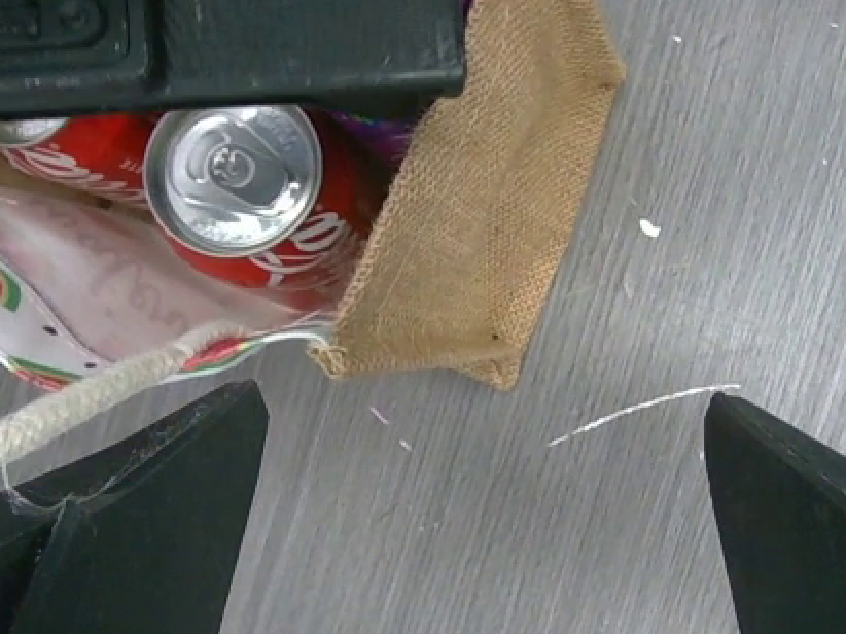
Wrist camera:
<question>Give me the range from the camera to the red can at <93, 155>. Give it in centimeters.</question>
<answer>26.6</answer>
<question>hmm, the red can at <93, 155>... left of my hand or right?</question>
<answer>left</answer>
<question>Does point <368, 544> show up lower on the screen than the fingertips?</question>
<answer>yes</answer>
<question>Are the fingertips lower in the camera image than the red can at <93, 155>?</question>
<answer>yes</answer>
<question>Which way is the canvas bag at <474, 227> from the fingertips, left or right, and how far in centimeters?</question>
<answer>0.4 left</answer>
